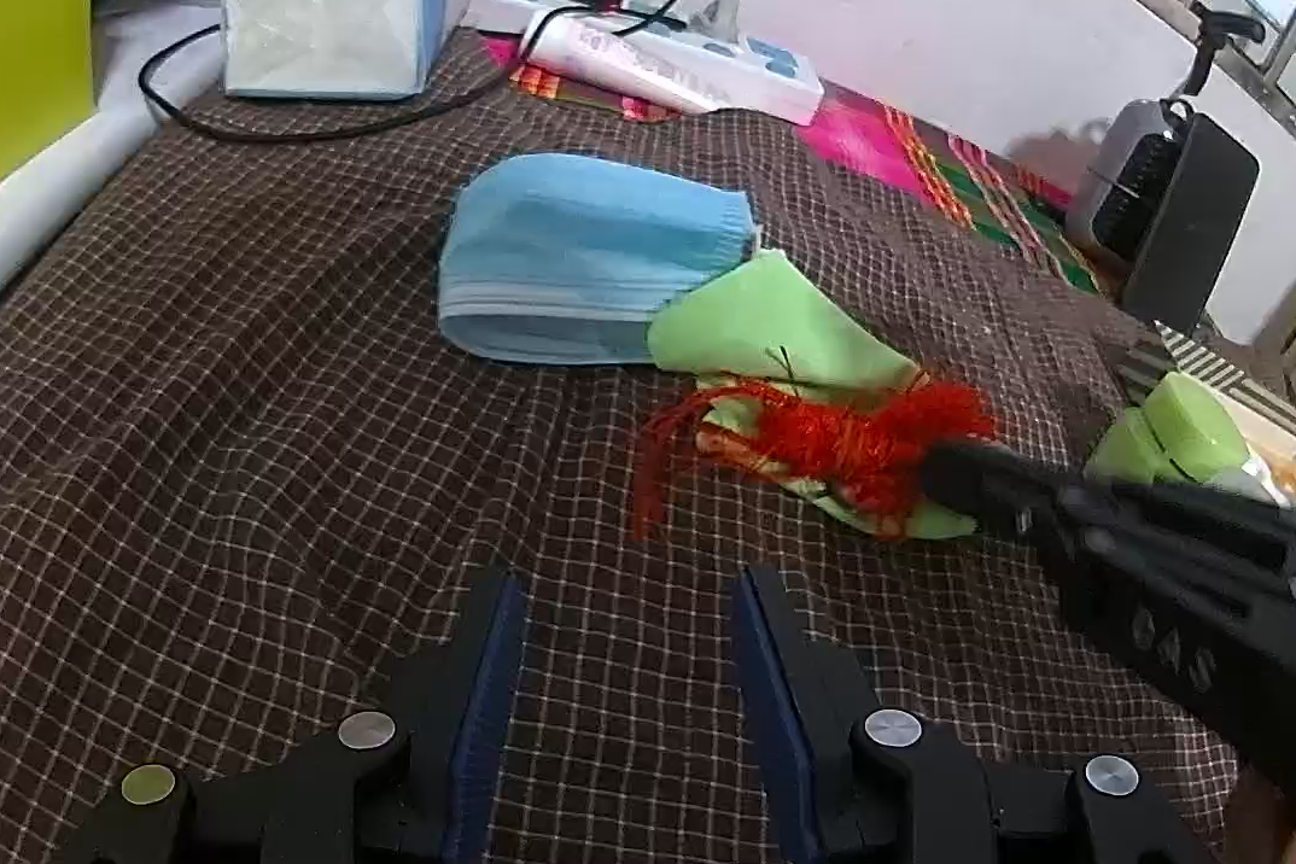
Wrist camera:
Which way would a fan aimed from the blue face mask at the tissue pack push the air, right or left as seen by the camera?
A. left
B. right
=> A
Where would you grab the tissue pack, its right or left side, to pull it out toward the nearest side edge of the image?
A. left
B. right
=> A
